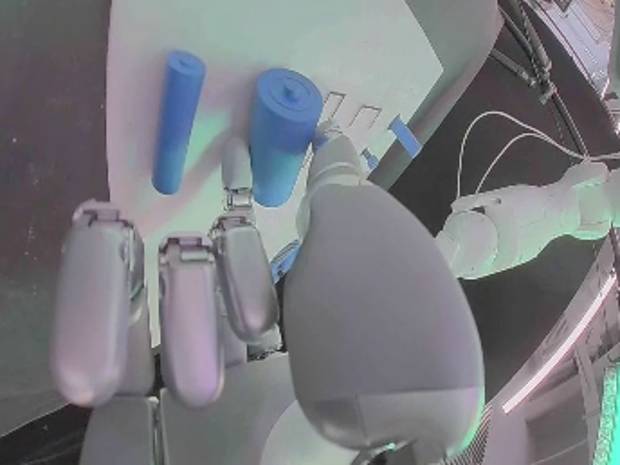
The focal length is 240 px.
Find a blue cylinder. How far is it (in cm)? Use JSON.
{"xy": [184, 74], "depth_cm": 6.9}
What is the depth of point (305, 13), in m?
0.099
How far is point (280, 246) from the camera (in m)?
0.344
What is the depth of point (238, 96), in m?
0.111
